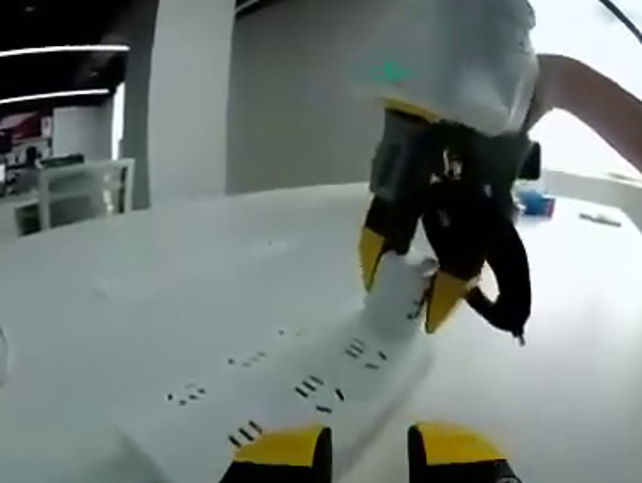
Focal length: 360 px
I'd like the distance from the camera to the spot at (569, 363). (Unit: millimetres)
219 mm
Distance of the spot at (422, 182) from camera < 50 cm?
yes
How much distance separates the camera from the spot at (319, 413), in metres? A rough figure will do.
0.17 m
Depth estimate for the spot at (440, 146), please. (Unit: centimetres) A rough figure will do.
21 cm
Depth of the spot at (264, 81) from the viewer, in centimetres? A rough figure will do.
337 cm
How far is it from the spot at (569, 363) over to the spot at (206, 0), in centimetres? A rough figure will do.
330 cm
